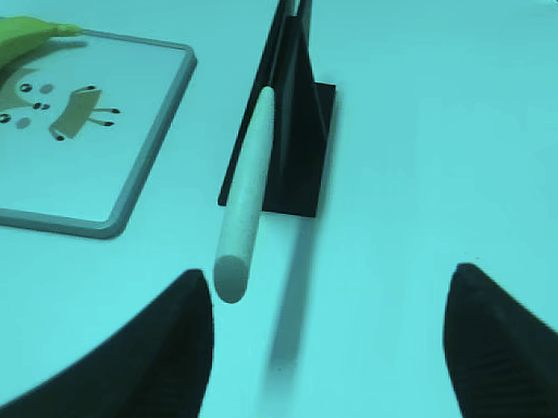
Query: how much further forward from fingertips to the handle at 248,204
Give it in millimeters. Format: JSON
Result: {"result_mm": 157}
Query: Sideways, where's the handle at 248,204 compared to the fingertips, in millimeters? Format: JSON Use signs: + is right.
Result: {"right_mm": -42}
